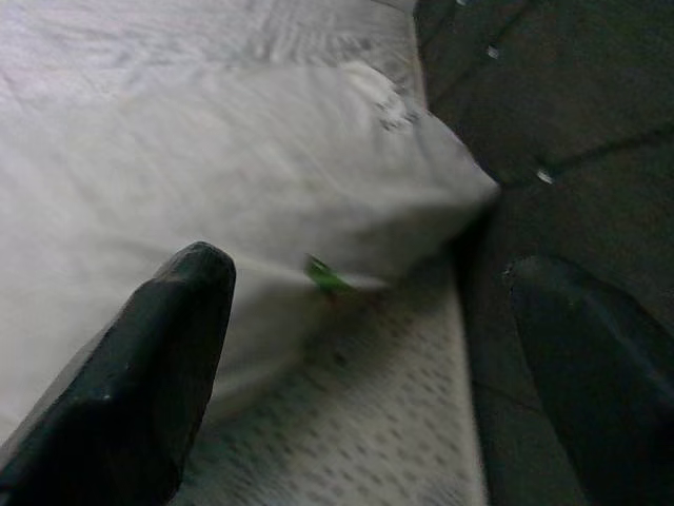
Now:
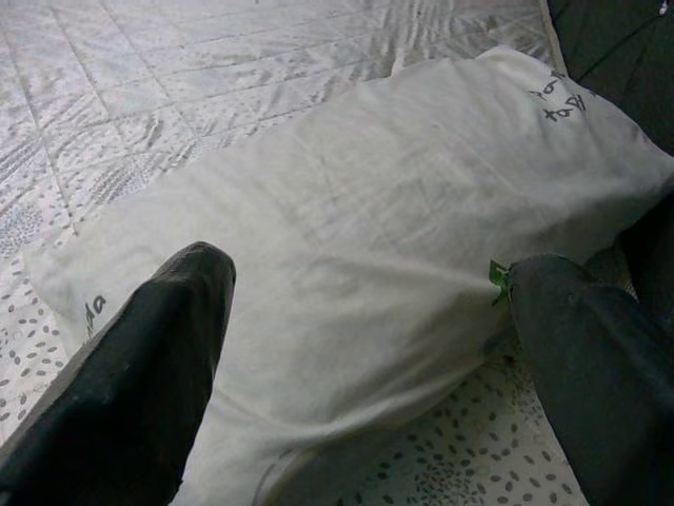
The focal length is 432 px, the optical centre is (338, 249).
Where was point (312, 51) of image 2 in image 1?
[181, 40]
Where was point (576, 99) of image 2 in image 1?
[411, 115]
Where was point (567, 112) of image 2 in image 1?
[400, 124]
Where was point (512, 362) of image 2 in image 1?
[340, 359]
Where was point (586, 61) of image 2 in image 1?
[438, 91]
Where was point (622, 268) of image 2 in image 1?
[450, 275]
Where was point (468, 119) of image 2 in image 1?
[305, 118]
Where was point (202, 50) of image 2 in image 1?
[49, 17]
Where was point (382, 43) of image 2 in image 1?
[257, 45]
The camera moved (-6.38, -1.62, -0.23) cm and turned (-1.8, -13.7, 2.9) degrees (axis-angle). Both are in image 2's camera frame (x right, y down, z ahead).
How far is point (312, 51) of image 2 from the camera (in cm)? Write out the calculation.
Match in image 1: (181, 40)
Lens distortion: small
Without the rotation = (181, 40) rotated by (1.8, 13.7, -2.9) degrees = (279, 41)
Parallax in x = 279 - 312 = -33 px
Pixels from centre = 279 - 338 = -59 px
Depth = (focal length * move right - pixels from centre * move ahead) / parallax = (432 * (-6.38) - (-59) * (-0.23)) / (-33) = (-2756.16 - 13.57) / (-33) = -2769.73 / (-33) = 83.9 cm
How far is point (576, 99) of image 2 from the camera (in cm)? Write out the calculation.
Match in image 1: (411, 115)
Lens distortion: small
Without the rotation = (411, 115) rotated by (1.8, 13.7, -2.9) degrees = (517, 83)
Parallax in x = 517 - 576 = -59 px
Pixels from centre = 517 - 338 = 179 px
Depth = (focal length * move right - pixels from centre * move ahead) / parallax = (432 * (-6.38) - 179 * (-0.23)) / (-59) = (-2756.16 - (-41.17)) / (-59) = -2714.99 / (-59) = 46.0 cm
